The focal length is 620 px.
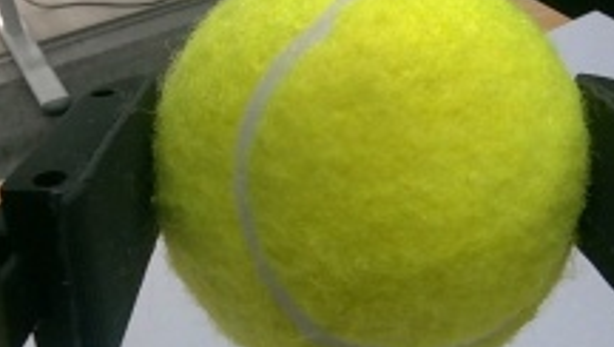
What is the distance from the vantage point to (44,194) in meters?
0.075

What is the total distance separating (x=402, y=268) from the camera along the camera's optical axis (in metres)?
0.086

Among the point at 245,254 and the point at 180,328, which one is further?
the point at 180,328

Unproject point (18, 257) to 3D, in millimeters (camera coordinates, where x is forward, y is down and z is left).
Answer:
(79, 11, 36)

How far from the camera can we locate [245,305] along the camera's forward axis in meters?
0.095

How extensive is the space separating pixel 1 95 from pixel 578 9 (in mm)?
1438

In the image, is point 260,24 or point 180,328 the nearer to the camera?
point 260,24

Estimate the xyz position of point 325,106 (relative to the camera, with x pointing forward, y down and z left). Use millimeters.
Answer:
(84, -9, -3)

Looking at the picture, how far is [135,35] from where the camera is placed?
1.827 m

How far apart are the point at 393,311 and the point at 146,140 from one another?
4.9 centimetres

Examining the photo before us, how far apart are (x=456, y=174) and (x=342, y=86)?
0.065 feet

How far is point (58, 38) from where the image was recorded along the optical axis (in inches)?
70.57

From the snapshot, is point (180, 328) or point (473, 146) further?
point (180, 328)

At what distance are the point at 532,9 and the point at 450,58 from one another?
0.638 m

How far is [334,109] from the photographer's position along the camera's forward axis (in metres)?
0.084

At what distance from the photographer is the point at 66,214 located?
0.076m

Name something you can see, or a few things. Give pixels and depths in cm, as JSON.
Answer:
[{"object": "yellow tennis ball", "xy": [368, 163], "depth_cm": 8.4}]

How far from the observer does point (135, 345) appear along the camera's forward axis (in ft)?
1.071
